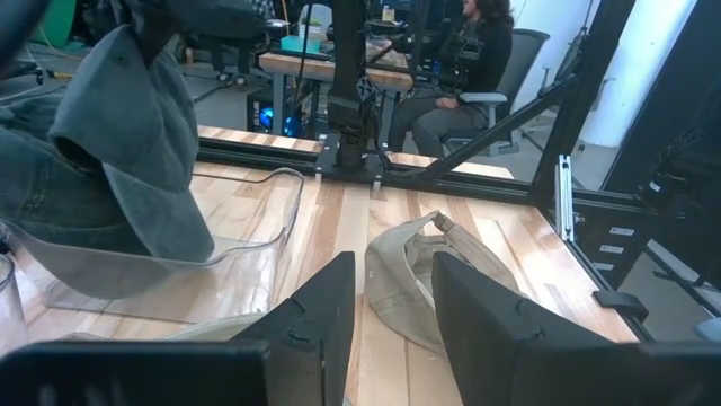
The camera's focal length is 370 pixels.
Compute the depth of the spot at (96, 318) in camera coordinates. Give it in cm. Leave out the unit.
34.9
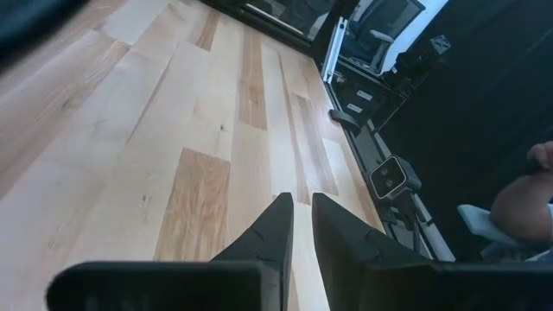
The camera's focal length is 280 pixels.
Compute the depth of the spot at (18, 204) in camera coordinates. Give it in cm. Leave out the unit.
16.1
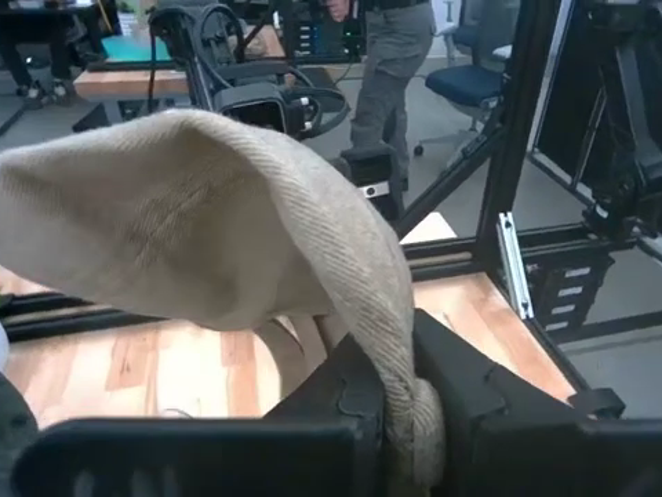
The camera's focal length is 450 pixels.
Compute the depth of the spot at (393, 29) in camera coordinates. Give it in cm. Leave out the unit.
207.1
